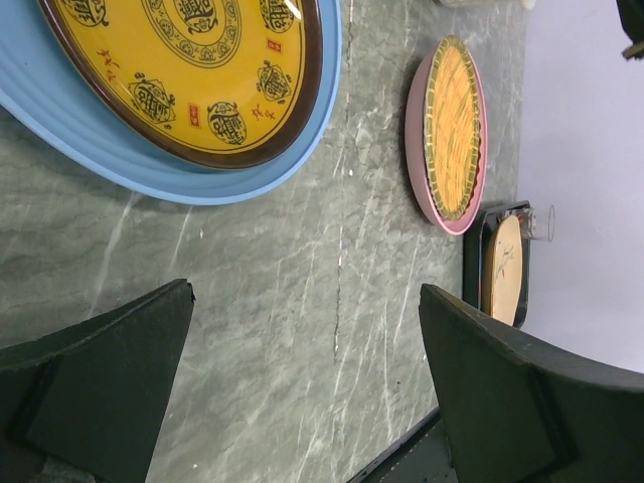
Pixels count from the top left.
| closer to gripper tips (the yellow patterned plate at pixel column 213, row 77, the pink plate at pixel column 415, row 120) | the yellow patterned plate |
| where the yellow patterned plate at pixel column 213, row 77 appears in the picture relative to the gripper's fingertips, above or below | above |
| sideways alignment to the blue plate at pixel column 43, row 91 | left by 8 cm |
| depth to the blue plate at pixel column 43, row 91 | 13 cm |
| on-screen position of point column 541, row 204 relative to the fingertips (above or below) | above |
